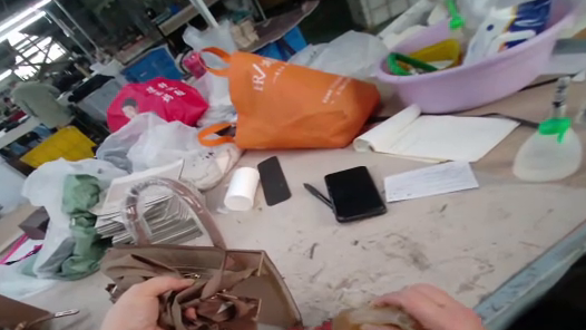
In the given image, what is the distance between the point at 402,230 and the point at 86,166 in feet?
2.51

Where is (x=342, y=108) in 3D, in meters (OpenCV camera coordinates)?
(0.089, -0.126, 0.765)

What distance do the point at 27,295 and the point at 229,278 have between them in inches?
30.73

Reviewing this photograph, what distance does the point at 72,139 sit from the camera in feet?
12.79

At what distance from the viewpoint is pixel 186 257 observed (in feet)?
1.12

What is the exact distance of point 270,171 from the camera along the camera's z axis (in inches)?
32.47

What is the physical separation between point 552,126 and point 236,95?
580mm

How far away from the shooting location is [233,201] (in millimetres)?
697

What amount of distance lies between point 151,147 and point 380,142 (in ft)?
1.60

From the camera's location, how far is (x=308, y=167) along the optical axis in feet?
2.54

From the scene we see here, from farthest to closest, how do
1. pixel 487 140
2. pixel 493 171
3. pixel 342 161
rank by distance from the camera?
pixel 342 161, pixel 487 140, pixel 493 171

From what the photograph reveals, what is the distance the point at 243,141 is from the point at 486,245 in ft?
2.09

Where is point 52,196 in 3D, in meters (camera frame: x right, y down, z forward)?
(-0.503, 0.077, 0.700)

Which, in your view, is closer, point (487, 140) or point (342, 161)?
point (487, 140)

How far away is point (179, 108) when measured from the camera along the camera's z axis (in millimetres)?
1261

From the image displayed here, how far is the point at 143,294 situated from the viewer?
26.7 cm

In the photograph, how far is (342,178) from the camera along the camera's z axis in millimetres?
669

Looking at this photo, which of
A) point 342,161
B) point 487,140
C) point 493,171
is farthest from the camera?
point 342,161

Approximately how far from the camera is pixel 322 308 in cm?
41.6

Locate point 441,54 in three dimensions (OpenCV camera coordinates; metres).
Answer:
(0.267, -0.242, 0.809)

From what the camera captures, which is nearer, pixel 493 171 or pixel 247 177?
pixel 493 171

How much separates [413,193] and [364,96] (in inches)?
13.70
